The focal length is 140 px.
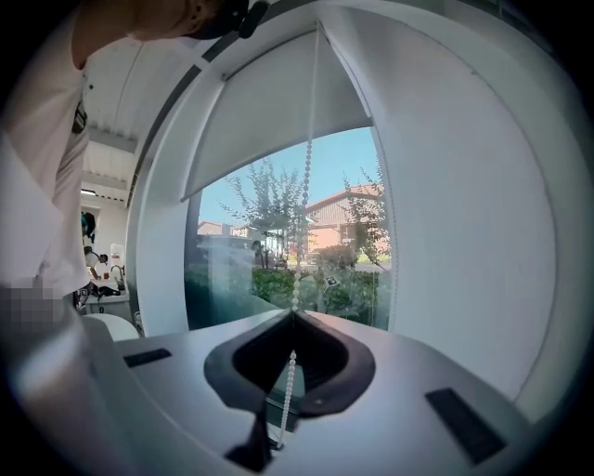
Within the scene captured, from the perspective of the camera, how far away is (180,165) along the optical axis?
0.513 metres

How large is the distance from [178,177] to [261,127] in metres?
0.468

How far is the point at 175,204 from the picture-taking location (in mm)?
504

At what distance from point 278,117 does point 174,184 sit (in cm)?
53.7

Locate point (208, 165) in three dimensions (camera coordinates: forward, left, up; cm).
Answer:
(46.5, 35.1, 29.1)

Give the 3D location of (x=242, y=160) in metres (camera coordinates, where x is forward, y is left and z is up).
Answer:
(0.377, 0.164, 0.239)

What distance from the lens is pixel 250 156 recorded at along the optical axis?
36.5 cm

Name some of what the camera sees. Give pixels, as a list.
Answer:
- white fabric roller blind (278, 101)
- window (268, 250)

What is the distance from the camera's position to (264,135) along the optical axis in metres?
0.353

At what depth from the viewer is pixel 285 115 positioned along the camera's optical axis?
327 millimetres

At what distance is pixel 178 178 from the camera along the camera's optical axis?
20.04 inches

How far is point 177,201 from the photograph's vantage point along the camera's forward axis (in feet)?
1.680

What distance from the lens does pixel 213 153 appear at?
46.4 cm
